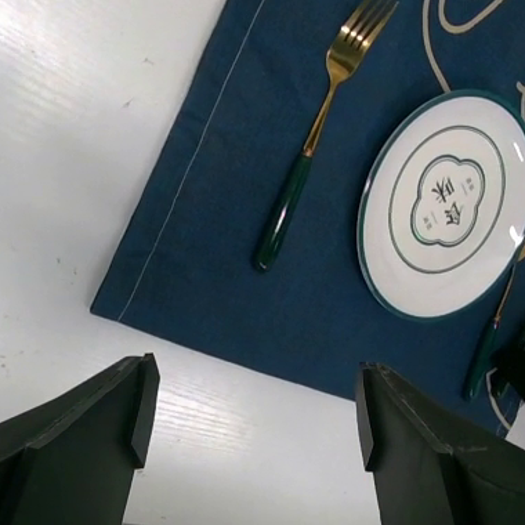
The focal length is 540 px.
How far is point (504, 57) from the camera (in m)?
0.409
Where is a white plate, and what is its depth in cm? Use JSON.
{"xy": [445, 216], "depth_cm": 43.4}
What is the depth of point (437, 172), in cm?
41.3
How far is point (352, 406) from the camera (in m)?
0.467
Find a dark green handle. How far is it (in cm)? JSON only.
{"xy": [285, 206], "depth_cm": 36.3}
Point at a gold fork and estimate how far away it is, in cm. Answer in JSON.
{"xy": [368, 20], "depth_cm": 34.6}
